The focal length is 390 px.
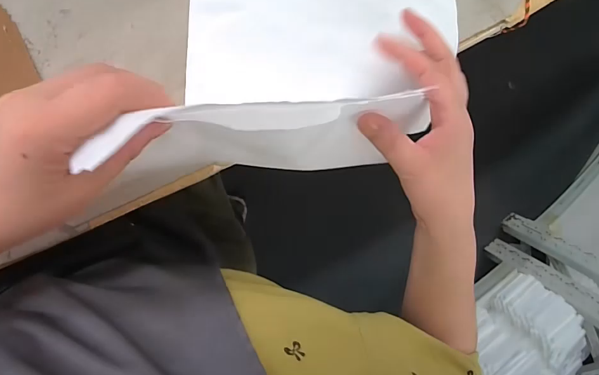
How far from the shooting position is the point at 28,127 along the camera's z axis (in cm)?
13.4

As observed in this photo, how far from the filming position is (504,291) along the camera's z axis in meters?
1.146

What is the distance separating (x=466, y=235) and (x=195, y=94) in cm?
23.4

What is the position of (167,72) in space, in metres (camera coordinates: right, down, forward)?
(-0.092, -0.082, 0.258)

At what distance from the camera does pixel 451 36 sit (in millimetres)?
307

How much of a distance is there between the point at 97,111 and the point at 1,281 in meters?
0.279

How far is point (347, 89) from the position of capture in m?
0.293

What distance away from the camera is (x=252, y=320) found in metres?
0.254

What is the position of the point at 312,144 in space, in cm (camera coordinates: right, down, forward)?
(0.8, -2.6, 24.4)

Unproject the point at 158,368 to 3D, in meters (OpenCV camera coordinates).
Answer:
(-0.076, 0.109, 0.204)

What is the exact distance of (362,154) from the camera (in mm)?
259

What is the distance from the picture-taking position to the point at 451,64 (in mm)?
265

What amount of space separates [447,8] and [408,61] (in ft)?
0.308

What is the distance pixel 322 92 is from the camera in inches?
11.46

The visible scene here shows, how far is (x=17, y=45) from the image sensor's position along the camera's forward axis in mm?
225
